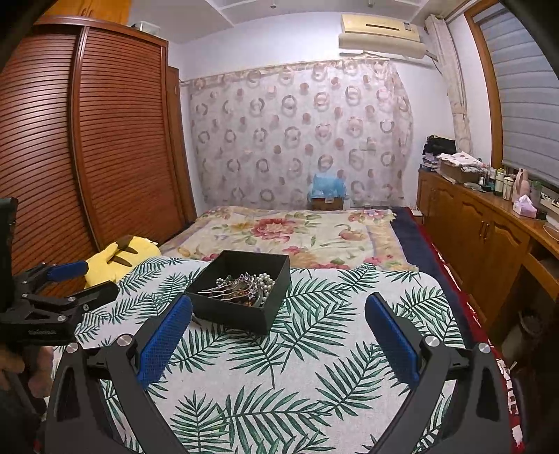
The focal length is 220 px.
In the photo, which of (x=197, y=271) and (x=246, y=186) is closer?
(x=197, y=271)

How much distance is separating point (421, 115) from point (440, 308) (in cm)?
220.9

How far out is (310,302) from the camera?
13.04 inches

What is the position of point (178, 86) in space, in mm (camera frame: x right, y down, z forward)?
(-1138, -1701, 1820)

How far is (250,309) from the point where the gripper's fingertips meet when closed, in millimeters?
147

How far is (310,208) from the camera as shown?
6.899 ft

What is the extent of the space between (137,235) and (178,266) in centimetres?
79.3

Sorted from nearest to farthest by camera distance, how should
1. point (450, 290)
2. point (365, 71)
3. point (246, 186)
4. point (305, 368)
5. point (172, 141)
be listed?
1. point (305, 368)
2. point (450, 290)
3. point (172, 141)
4. point (365, 71)
5. point (246, 186)

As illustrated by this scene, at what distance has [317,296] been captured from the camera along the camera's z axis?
34.4cm

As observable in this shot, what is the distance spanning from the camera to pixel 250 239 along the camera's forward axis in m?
1.202

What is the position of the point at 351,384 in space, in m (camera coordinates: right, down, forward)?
(0.084, 0.171, 0.194)

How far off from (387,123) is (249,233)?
1.689m

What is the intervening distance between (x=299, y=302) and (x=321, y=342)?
3.40 inches

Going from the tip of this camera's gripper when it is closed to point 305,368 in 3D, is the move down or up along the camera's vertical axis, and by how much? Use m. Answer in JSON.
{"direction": "down", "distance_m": 0.125}

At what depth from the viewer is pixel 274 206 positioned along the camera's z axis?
2.327 meters

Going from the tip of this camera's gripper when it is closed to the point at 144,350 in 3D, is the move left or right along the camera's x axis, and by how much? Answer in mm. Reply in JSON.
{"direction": "left", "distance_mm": 53}

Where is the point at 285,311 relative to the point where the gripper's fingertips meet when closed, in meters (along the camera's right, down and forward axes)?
(0.010, 0.081, 0.190)

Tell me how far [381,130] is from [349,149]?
398 millimetres

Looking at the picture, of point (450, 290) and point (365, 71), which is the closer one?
point (450, 290)

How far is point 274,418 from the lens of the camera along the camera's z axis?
0.168 m

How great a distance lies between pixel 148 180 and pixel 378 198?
2034 mm

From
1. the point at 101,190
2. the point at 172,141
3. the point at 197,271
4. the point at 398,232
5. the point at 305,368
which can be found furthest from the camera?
the point at 172,141

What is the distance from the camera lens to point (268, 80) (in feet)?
5.771

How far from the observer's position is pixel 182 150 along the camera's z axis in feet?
6.766

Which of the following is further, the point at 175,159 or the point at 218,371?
the point at 175,159

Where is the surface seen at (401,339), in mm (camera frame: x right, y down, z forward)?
(50, 42, 70)

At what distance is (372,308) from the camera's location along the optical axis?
100 millimetres
